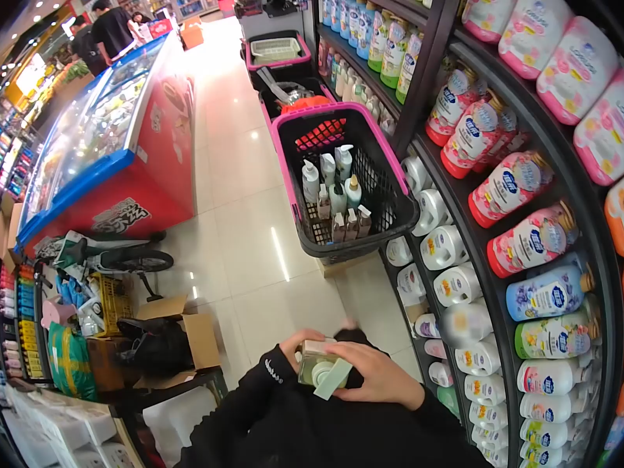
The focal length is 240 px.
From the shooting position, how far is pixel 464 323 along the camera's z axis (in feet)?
2.057

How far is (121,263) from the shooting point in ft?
3.608

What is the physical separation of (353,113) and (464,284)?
734 mm

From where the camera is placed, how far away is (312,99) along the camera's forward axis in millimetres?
1041

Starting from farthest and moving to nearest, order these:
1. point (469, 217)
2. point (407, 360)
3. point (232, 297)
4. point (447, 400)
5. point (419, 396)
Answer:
point (232, 297) > point (407, 360) > point (447, 400) > point (469, 217) > point (419, 396)

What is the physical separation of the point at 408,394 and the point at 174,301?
3.950 ft

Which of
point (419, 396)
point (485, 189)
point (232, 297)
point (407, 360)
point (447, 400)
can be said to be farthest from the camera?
point (232, 297)

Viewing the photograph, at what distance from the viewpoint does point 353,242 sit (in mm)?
655

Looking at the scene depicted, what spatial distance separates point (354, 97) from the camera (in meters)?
0.915

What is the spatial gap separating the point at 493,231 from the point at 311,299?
1.001 meters

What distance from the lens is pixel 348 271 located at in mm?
1312

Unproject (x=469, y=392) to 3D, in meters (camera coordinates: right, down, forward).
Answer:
(0.573, 0.571, 0.581)

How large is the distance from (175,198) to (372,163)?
1.030m

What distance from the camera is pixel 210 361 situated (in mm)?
1003

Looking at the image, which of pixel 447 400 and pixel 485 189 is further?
pixel 447 400

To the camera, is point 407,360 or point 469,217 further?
point 407,360

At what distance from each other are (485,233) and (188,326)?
1.239 m

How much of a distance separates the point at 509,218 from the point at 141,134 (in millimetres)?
1424

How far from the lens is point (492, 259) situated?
1.426 feet

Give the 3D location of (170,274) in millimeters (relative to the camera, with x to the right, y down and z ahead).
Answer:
(-827, 235, 1211)

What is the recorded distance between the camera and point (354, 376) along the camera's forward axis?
0.282 metres

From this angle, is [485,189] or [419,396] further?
[485,189]

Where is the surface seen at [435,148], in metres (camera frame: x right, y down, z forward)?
(0.339, -0.236, 0.566)
